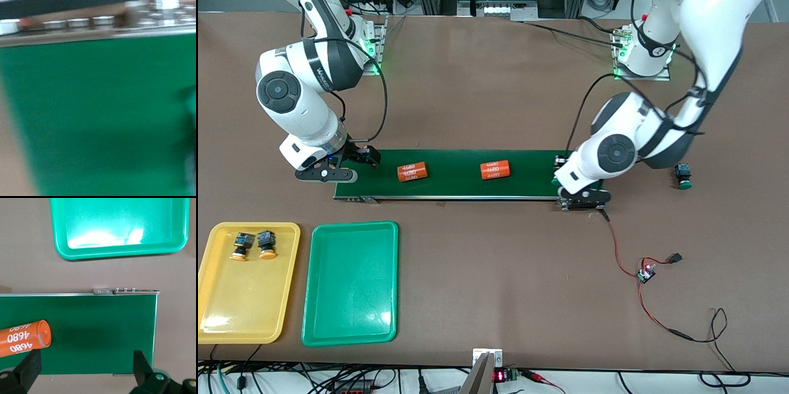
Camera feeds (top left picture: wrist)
**Question:** Say the depth of pixel (29,72). Use a full sentence.
**Answer:** From the lens, pixel (29,72) is about 8.5 inches away.

**Question:** depth of pixel (67,104)
Use a full sentence.
**Answer:** The distance from the camera to pixel (67,104) is 8.7 inches.

**Question:** Camera distance of pixel (56,123)? Use a full sentence.
**Answer:** The estimated depth of pixel (56,123) from the camera is 9.0 inches.

**Question:** please estimate depth for pixel (93,114)
Use a full sentence.
**Answer:** Pixel (93,114) is at a depth of 8.7 inches.

**Question:** how far apart pixel (57,84) and pixel (125,98)
Use a full sentence.
**Answer:** As the crow flies, pixel (57,84) to pixel (125,98) is 1.7 inches.

